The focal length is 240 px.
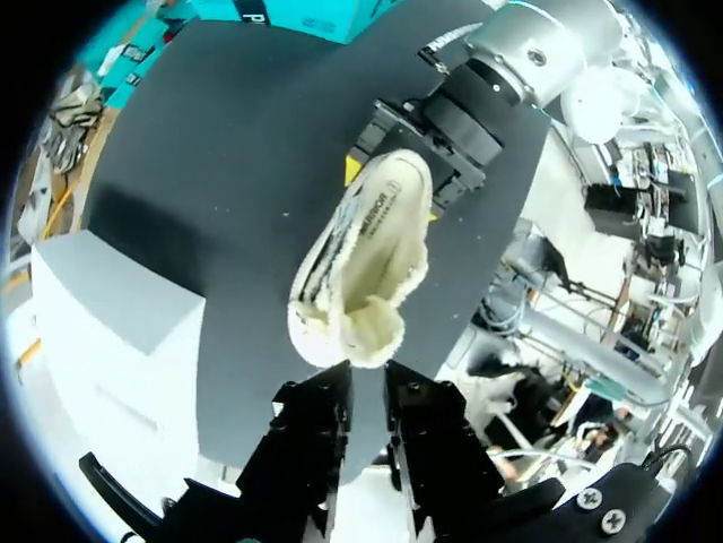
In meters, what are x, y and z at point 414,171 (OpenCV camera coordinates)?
(0.050, -0.115, 0.238)

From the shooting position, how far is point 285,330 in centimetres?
28.9

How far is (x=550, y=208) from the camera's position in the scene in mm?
1334

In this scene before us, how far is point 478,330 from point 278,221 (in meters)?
0.988

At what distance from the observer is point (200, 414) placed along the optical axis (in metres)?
0.283

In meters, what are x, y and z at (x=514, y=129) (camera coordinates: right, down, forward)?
(0.260, -0.262, 0.303)

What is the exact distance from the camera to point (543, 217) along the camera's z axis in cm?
132.8

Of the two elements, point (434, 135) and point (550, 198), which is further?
point (550, 198)

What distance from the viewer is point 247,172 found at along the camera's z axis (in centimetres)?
23.1

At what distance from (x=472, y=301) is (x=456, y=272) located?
6.5cm

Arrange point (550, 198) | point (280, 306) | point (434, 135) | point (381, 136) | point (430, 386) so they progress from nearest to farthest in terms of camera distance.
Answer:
point (430, 386)
point (434, 135)
point (381, 136)
point (280, 306)
point (550, 198)

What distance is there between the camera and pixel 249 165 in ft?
0.750

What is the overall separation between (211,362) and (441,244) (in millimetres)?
365

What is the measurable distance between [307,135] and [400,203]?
13.6 cm

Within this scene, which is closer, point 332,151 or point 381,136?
point 381,136

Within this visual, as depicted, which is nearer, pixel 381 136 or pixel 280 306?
pixel 381 136

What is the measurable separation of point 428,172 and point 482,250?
17.0 centimetres

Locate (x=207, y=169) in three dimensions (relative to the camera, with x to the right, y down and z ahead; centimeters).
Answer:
(-19.0, -12.8, 21.4)

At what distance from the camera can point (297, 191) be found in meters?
0.253

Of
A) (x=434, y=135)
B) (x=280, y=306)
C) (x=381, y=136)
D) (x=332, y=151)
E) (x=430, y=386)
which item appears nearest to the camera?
(x=430, y=386)

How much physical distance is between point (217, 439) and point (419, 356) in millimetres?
409

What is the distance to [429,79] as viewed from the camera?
9.77 inches

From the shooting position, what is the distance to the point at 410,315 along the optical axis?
332 millimetres
